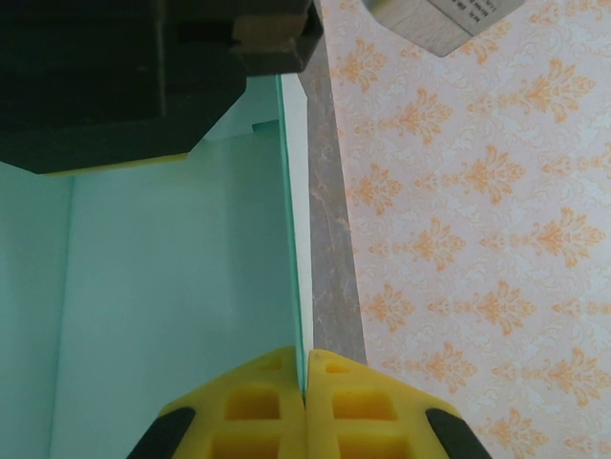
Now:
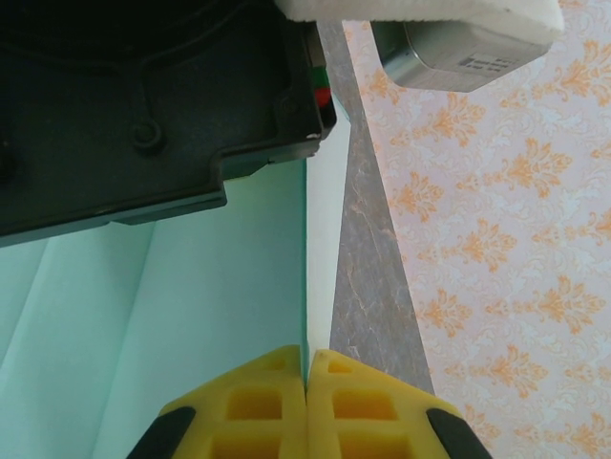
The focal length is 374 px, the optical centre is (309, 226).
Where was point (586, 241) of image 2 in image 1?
[528, 250]
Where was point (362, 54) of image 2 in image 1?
[336, 34]
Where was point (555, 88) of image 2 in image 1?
[519, 99]
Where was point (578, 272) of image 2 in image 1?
[516, 278]
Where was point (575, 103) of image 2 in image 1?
[535, 117]
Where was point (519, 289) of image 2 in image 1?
[462, 290]
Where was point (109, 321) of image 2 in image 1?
[28, 295]
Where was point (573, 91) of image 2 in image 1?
[534, 105]
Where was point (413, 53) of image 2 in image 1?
moved
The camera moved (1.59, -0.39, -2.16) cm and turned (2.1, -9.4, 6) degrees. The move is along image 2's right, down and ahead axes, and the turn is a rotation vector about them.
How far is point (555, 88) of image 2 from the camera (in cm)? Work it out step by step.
Same point in image 1: (519, 99)
Lens distortion: small
With the camera's turn undone = (519, 99) rotated by (-2.1, 9.4, -6) degrees = (589, 74)
Parallax in x = 589 - 555 = 34 px
Pixels from centre = 589 - 309 = 280 px
Depth = (focal length * move right - pixels from centre * move ahead) / parallax = (374 * 1.59 - 280 * (-2.16)) / 34 = (594.66 - (-604.8)) / 34 = 1199.46 / 34 = 35.3 cm
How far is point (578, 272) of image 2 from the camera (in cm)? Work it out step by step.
Same point in image 1: (516, 278)
Lens distortion: small
With the camera's turn undone = (516, 278) rotated by (-2.1, 9.4, -6) degrees = (612, 271)
Parallax in x = 612 - 578 = 34 px
Pixels from centre = 612 - 309 = 303 px
Depth = (focal length * move right - pixels from centre * move ahead) / parallax = (374 * 1.59 - 303 * (-2.16)) / 34 = (594.66 - (-654.48)) / 34 = 1249.14 / 34 = 36.7 cm
